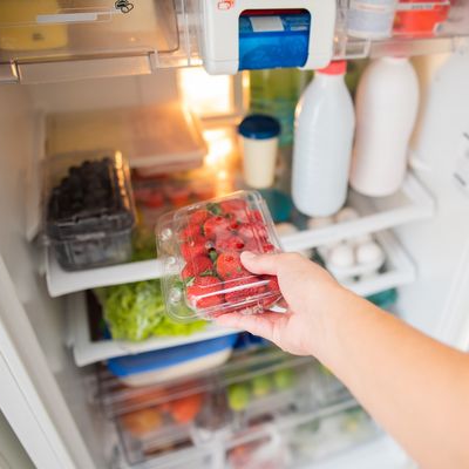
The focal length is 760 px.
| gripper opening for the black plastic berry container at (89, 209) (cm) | 12 |
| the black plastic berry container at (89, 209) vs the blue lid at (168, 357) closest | black plastic berry container |
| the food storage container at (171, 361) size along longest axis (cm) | 21 |
